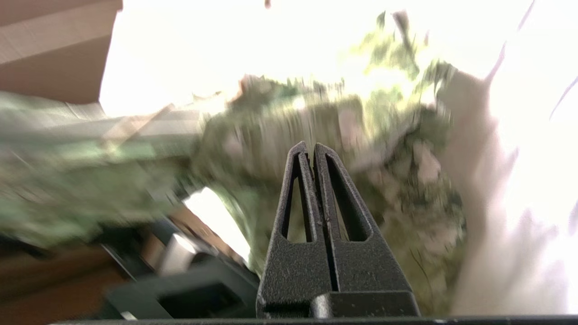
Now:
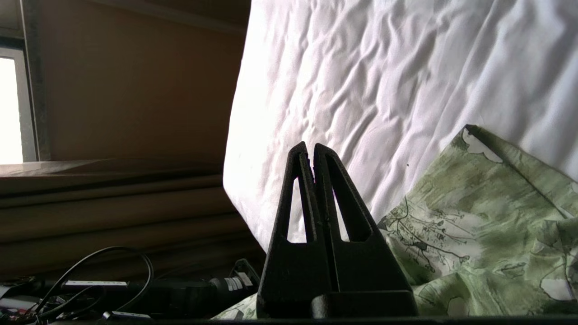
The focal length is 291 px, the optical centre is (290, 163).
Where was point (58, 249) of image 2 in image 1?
out of view
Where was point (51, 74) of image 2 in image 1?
out of view
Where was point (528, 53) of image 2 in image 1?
out of view
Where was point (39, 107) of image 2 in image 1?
out of view
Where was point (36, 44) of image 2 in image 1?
out of view
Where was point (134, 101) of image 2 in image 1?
out of view
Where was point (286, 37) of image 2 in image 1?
out of view
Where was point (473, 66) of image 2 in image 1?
out of view
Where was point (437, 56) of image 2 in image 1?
out of view
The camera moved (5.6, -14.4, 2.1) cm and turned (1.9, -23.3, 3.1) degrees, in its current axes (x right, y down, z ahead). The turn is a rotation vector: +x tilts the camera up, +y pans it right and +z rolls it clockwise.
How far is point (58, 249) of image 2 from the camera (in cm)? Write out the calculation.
Match in image 1: out of view, so can't triangulate
Depth by eye: about 116.0 cm
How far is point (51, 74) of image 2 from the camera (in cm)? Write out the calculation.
Match in image 1: out of view, so can't triangulate
Depth by eye: about 116.7 cm
